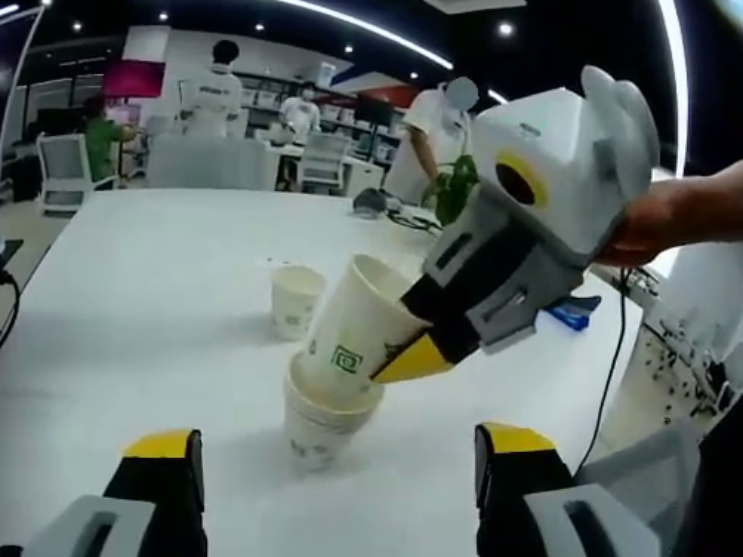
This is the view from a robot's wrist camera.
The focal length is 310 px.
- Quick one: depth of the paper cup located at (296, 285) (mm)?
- 405 mm.
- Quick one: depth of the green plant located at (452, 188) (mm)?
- 797 mm.
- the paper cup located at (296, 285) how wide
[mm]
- 56 mm.
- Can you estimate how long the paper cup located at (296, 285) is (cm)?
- 10.1 cm.
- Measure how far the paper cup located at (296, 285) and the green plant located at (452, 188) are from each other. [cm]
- 60.5 cm.
